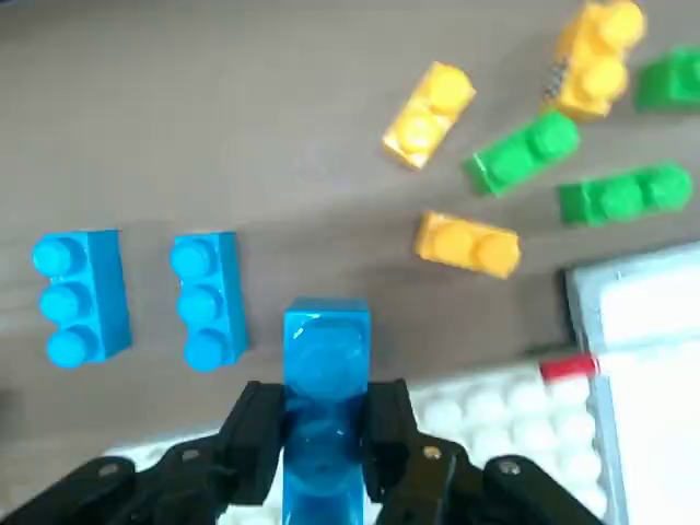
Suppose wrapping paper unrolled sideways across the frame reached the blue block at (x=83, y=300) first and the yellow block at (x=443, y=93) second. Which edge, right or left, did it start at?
left

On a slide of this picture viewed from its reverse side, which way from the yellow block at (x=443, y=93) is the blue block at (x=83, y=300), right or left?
right

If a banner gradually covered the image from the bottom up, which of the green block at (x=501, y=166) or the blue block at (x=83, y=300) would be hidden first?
the blue block

